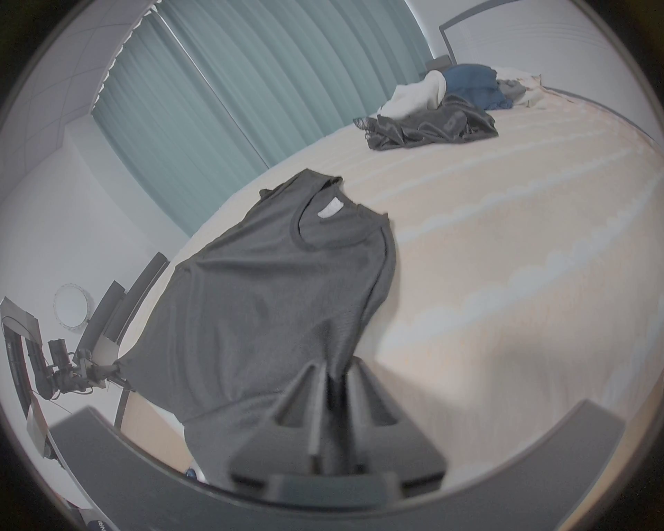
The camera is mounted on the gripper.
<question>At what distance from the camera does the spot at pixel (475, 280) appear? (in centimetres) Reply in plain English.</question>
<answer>From where the picture was taken, the spot at pixel (475, 280) is about 8.7 centimetres away.</answer>
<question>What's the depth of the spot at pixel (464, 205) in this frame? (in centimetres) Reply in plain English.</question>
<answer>The z-distance from the camera to the spot at pixel (464, 205) is 12.6 centimetres.</answer>
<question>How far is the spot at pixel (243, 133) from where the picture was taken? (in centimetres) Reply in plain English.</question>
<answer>Looking through the camera, the spot at pixel (243, 133) is about 130.1 centimetres away.</answer>
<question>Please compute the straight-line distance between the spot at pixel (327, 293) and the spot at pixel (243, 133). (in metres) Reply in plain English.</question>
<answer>distance from the spot at pixel (327, 293) to the spot at pixel (243, 133) is roughly 1.851 metres</answer>
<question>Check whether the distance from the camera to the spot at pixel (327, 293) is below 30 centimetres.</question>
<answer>Yes</answer>
